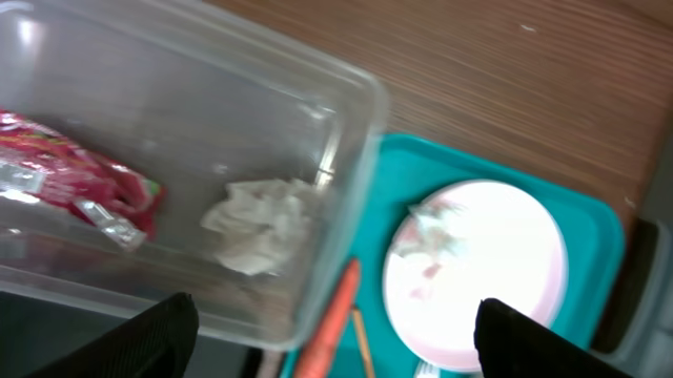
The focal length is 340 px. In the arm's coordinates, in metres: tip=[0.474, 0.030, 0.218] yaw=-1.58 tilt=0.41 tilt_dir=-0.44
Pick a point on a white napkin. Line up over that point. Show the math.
White napkin: pixel (260, 219)
Spot straight below the gripper: (296, 213)
Error right in the picture ≈ -0.028 m
Error up in the picture ≈ -0.005 m
Picture right, in the arm's axes = (cos(yaw), sin(yaw)) = (cos(-1.58), sin(-1.58)) = (-0.009, -1.000)
Picture up, in the arm's axes = (-sin(yaw), cos(yaw)) = (1.000, -0.009)
Move = error right × picture right + error up × picture up = -0.028 × (-0.009, -1.000) + (-0.005) × (1.000, -0.009) = (-0.005, 0.028) m
Target = tip + move = (0.474, 0.030) + (-0.005, 0.028) = (0.469, 0.058) m
Distance to move = √((-0.005)² + 0.028²) = 0.028 m
Lined up before the move (within 0.02 m)? 0.028 ≥ 0.02, so no
